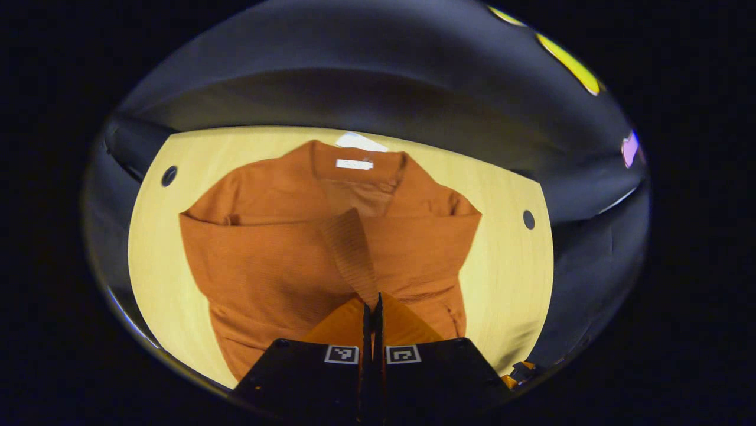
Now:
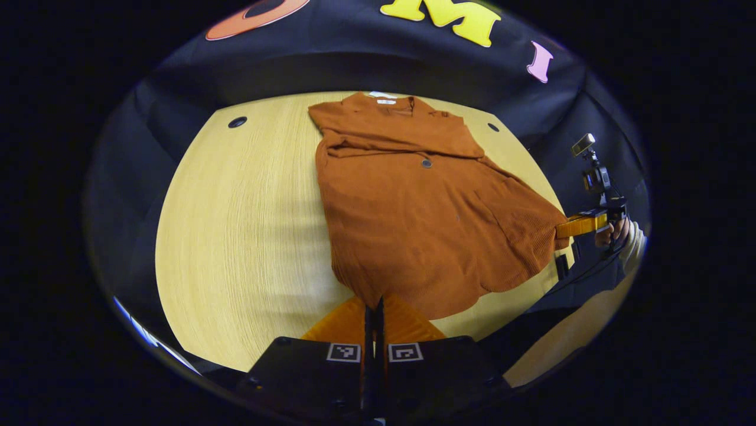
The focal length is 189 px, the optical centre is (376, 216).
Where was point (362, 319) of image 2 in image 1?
on the gripper
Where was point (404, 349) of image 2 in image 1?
on the gripper
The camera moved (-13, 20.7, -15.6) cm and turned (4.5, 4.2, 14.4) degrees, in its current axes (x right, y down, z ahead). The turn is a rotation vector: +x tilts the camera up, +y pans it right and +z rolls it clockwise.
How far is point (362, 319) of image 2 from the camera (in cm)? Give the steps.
Same point in image 1: it moves with the camera, so can't triangulate
Estimated depth ≈ 10.2 cm
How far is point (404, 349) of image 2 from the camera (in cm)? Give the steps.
Same point in image 1: it moves with the camera, so can't triangulate
Estimated depth ≈ 6.5 cm
